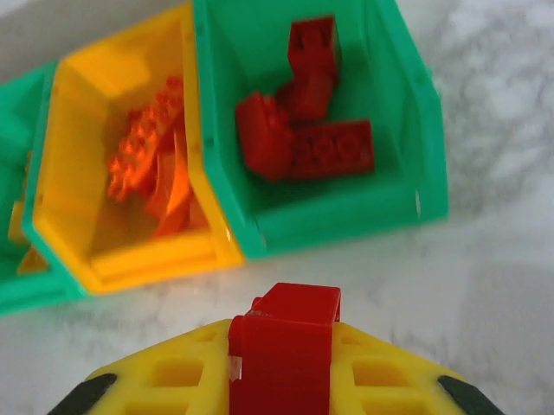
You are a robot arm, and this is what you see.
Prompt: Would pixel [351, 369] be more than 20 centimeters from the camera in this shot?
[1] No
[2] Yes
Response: [1] No

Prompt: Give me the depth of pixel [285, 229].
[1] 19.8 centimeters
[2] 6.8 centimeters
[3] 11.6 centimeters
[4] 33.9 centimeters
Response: [1] 19.8 centimeters

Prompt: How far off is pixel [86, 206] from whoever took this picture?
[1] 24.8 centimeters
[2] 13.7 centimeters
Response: [1] 24.8 centimeters

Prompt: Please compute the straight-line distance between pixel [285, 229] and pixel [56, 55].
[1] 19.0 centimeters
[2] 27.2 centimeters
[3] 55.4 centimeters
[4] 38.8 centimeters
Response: [4] 38.8 centimeters

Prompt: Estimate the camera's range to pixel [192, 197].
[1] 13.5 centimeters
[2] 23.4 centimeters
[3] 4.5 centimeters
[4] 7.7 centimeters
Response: [2] 23.4 centimeters

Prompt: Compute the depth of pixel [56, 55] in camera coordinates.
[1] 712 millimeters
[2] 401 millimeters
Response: [2] 401 millimeters

